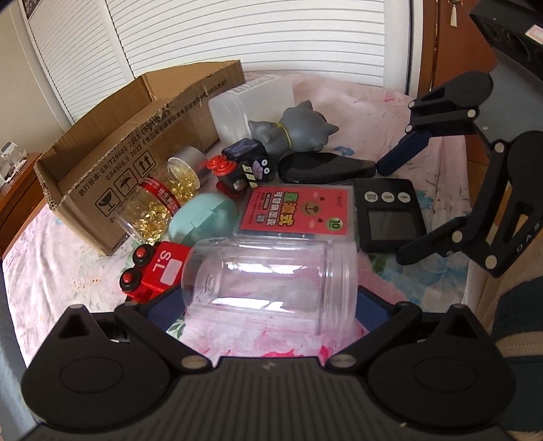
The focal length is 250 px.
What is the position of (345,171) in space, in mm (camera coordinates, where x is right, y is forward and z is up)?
(63, 201, 47)

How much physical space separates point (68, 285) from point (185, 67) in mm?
318

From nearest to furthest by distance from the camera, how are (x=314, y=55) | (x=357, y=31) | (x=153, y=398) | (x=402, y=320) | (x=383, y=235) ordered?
(x=153, y=398)
(x=402, y=320)
(x=383, y=235)
(x=357, y=31)
(x=314, y=55)

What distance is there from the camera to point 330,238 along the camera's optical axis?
167 mm

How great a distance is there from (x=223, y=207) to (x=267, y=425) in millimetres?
163

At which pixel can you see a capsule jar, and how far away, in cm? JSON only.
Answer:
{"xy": [163, 203], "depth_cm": 18.5}

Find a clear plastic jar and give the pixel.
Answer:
(271, 281)

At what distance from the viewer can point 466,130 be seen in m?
0.129

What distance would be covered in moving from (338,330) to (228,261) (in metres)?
0.067

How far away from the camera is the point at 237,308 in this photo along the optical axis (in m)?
0.125

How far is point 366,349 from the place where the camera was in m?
0.063

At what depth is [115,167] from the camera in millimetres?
177

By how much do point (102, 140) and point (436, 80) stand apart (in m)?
1.153

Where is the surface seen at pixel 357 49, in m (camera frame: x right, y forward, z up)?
(0.181, 0.397, 0.365)

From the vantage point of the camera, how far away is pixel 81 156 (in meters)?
0.321

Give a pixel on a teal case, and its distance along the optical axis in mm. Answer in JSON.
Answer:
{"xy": [203, 221], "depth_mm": 181}

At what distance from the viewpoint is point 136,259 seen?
162 mm

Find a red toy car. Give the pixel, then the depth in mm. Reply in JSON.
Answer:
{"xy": [159, 271], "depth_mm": 153}

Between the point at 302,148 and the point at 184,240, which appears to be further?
the point at 302,148

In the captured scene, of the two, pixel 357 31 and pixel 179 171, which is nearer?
pixel 179 171

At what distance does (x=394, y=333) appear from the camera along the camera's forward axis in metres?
0.070
